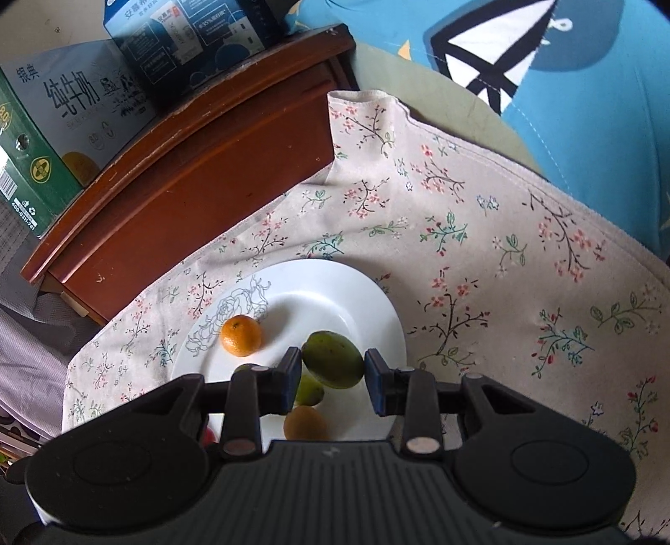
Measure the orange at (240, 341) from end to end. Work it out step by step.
True size ≈ 3.3 cm
Endpoints: (240, 315), (240, 357)
Size in pixels = 357 - 315 = 42 px
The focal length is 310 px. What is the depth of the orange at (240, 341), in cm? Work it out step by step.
Depth = focal length × true size / size in pixels = 310 × 3.3 / 42 = 24.4 cm
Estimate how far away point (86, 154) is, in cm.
24.5
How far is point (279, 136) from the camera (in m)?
0.30
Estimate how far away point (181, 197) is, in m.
0.30
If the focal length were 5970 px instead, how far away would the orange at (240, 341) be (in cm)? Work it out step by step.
Depth = focal length × true size / size in pixels = 5970 × 3.3 / 42 = 469.1 cm
